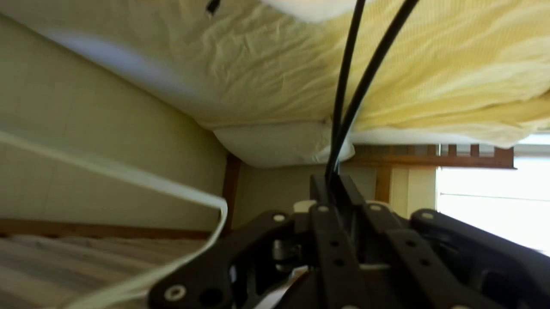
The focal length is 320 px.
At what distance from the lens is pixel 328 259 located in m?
0.09

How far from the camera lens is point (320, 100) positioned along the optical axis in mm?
1146

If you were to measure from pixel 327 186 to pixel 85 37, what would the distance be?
1.10 metres

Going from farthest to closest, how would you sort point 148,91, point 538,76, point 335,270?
point 148,91 → point 538,76 → point 335,270

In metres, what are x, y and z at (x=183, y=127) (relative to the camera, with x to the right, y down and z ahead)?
(-0.490, -0.149, 1.655)

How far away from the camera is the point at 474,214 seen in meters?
1.57

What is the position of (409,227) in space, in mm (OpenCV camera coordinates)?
(50, 27, 120)

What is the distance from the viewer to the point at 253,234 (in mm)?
109

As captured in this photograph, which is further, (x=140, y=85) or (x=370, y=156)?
(x=370, y=156)

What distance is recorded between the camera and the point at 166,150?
5.117 feet

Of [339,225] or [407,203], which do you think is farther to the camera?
[407,203]

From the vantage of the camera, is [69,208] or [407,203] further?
[407,203]

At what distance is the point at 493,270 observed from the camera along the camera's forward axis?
0.10 m

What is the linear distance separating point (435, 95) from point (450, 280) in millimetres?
1025

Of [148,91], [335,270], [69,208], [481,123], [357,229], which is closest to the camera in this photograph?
[335,270]

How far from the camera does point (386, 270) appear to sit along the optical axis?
0.311 ft

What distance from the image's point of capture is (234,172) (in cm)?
204.3

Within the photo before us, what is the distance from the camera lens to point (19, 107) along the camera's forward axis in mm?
1008

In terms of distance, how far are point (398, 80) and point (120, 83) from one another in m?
1.08

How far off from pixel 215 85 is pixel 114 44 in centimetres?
33.8

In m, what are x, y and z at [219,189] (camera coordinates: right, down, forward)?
(-0.362, 0.210, 1.977)

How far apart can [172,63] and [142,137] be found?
52.2 centimetres

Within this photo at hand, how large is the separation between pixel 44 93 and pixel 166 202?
73.0 cm
